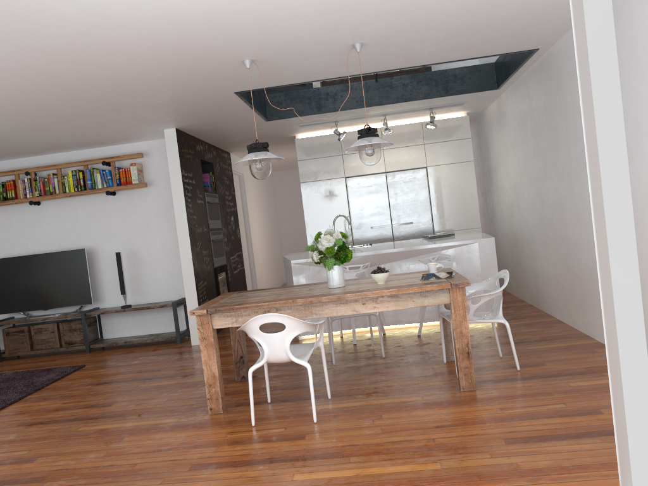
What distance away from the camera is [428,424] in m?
3.23

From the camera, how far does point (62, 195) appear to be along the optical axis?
6972 mm

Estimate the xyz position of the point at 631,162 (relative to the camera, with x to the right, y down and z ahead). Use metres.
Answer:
(2.00, -0.53, 3.66)

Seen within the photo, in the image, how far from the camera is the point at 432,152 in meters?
7.67

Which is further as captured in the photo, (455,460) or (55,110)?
(55,110)

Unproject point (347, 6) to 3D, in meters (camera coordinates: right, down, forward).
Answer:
(0.14, -1.43, 3.39)

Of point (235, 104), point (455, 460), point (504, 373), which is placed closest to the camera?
point (455, 460)

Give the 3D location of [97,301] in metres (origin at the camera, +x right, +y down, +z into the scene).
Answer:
(-2.89, 0.75, 7.16)

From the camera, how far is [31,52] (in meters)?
3.52

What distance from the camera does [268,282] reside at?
10757mm

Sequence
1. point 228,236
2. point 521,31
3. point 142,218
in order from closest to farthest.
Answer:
point 521,31 → point 142,218 → point 228,236

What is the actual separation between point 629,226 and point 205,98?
4213mm

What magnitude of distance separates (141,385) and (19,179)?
3693 millimetres

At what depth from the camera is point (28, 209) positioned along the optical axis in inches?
283

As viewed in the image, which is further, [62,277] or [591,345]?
[62,277]

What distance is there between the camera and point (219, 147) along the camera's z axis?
27.0 feet

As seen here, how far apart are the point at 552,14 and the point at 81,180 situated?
5522 mm

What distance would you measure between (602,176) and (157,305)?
19.1ft

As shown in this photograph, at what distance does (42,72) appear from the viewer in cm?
393

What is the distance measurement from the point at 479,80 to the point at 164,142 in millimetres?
3859

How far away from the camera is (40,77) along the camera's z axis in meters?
4.04

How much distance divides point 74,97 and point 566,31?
4026mm

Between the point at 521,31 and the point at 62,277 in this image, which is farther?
the point at 62,277
